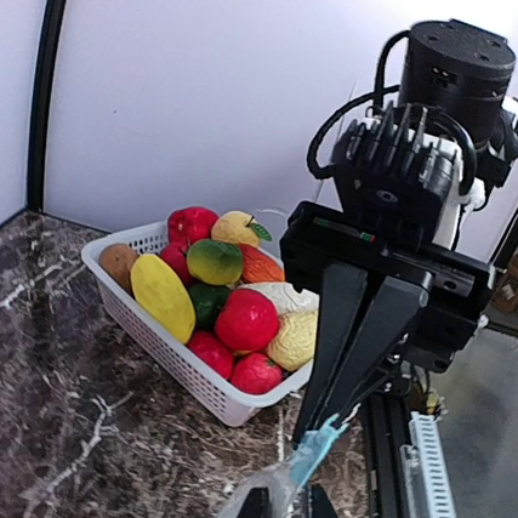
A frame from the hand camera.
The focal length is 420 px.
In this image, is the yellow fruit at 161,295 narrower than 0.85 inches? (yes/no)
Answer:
no
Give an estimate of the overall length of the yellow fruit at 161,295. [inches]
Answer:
4.1 inches
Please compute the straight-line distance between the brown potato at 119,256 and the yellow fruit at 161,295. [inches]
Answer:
4.3 inches
